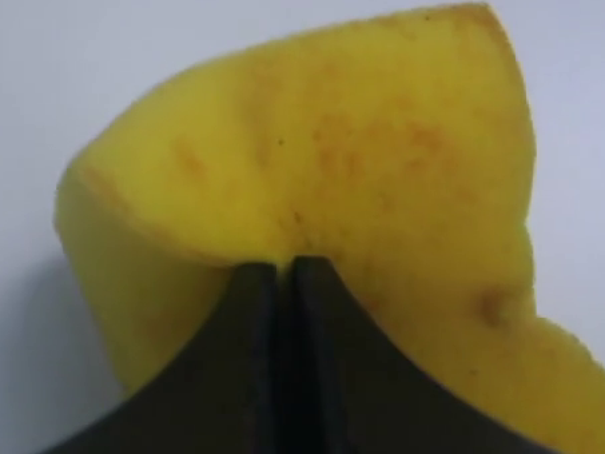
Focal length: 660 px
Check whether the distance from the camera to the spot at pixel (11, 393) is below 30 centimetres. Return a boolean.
true
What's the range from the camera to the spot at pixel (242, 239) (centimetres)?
12.3 centimetres
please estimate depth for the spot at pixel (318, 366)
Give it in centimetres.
8.3 centimetres
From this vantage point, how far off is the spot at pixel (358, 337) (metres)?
0.090 metres
